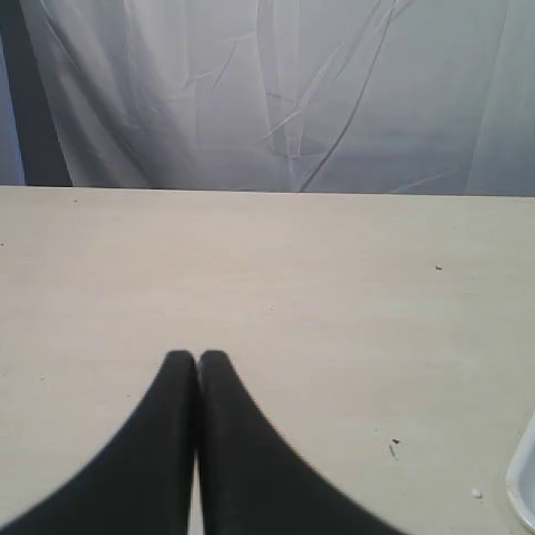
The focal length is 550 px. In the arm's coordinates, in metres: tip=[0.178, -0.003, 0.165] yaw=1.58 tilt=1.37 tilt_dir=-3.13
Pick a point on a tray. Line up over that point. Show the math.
Tray: at (529, 468)
Where the gripper would land: below the picture
Offset right in the picture ≈ 0.195 m
Offset up in the picture ≈ 0.117 m
Picture right, in the arm's axes = (cos(yaw), sin(yaw)) = (cos(1.58), sin(1.58)) = (-0.009, 1.000)
Picture up, in the arm's axes = (-sin(yaw), cos(yaw)) = (-1.000, -0.009)
Move = offset right * picture right + offset up * picture up = 0.195 * (-0.009, 1.000) + 0.117 * (-1.000, -0.009) = (-0.119, 0.194) m
New position = tip + move = (0.178, -0.003) + (-0.119, 0.194) = (0.059, 0.191) m
Length of the move = sqrt((-0.119)^2 + 0.194^2) = 0.228 m
Lined up before the move (within 0.02 m)? 0.228 >= 0.02, so no
